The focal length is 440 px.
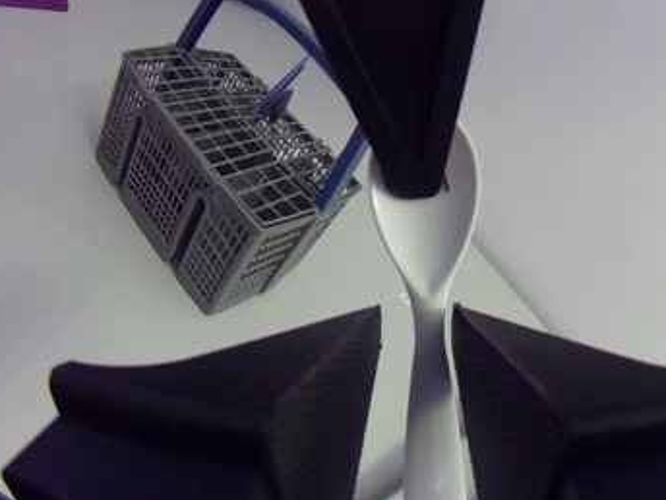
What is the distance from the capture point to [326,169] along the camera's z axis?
0.395 m

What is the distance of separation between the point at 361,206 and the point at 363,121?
0.537 m

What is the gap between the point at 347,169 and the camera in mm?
323

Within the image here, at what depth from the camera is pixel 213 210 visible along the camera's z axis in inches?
12.60

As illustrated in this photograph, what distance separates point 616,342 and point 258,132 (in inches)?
25.06

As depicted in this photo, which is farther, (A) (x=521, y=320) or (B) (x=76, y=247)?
(A) (x=521, y=320)

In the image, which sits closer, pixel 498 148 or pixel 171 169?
pixel 171 169

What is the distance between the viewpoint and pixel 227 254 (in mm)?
330

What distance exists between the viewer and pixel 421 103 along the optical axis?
8.6cm

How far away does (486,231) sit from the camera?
2.410 ft

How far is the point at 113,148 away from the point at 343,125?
483mm

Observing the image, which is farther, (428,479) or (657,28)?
(657,28)

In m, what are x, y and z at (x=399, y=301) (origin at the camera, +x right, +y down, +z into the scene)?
(0.079, 0.063, 0.528)

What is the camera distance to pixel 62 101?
0.416 m

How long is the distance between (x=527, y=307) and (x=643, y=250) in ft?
0.739

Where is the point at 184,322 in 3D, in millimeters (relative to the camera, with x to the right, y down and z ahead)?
(-126, 62, 354)

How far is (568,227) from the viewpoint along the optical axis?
2.093 ft
